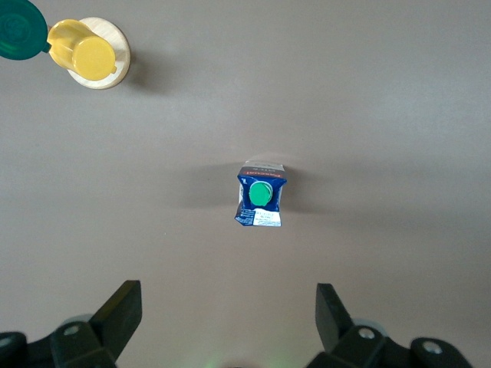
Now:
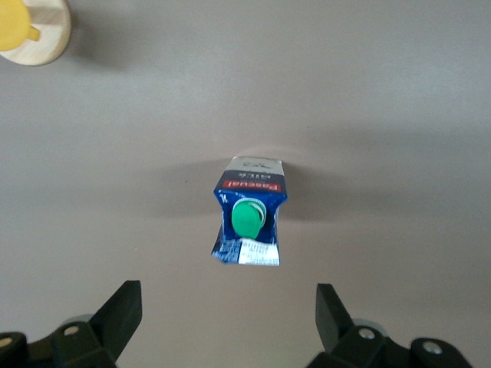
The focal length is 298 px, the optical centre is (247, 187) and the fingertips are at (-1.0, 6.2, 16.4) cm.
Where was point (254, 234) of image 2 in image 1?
[264, 203]
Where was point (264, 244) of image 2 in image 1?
[270, 212]
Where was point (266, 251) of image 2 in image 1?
[272, 217]
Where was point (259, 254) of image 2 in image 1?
[267, 218]
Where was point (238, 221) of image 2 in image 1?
[254, 195]
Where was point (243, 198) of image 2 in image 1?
[257, 181]
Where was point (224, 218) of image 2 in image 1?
[243, 194]
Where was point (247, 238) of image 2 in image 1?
[259, 207]
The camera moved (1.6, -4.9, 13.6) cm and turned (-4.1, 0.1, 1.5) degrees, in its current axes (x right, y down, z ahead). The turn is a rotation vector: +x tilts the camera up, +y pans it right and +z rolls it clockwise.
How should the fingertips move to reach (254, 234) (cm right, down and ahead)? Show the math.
Same point in image 1: (264, 203)
Lens distortion: small
Corrected for the turn = (264, 203) rotated by (4.1, -0.1, -1.5) degrees = (264, 181)
Parallax in y = 181 - 234 = -53 px
Pixels from centre = 181 - 187 = -6 px
Depth = (focal length * move down - pixels from centre * move ahead) / parallax = (298 * (-4.9) - (-6) * 13.6) / (-53) = (-1460.2 - (-81.6)) / (-53) = -1378.6 / (-53) = 26.0 cm
Right of the camera = (x - centre x) * depth / focal length = (254 - 247) * 26.0 / 298 = 0.6 cm
Down from the camera = (y - centre y) * depth / focal length = (234 - 187) * 26.0 / 298 = 4.1 cm
From the fingertips = (right, down, depth) - fingertips = (0.6, 4.1, 26.0) - (-1.0, 6.2, 16.4) = (1.6, -2.1, 9.6) cm
Would the fingertips close on that exact spot? no
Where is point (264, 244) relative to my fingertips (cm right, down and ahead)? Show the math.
Same point in image 1: (270, 212)
Lens distortion: small
Corrected for the turn = (270, 212) rotated by (4.1, -0.1, -1.5) degrees = (270, 190)
Parallax in y = 190 - 244 = -54 px
Pixels from centre = 190 - 187 = 3 px
Depth = (focal length * move down - pixels from centre * move ahead) / parallax = (298 * (-4.9) - 3 * 13.6) / (-54) = (-1460.2 - 40.8) / (-54) = -1501 / (-54) = 27.8 cm
Right of the camera = (x - centre x) * depth / focal length = (264 - 247) * 27.8 / 298 = 1.6 cm
Down from the camera = (y - centre y) * depth / focal length = (244 - 187) * 27.8 / 298 = 5.3 cm
From the fingertips = (right, down, depth) - fingertips = (1.6, 5.3, 27.8) - (-1.0, 6.2, 16.4) = (2.6, -0.9, 11.4) cm
Would the fingertips close on that exact spot? no
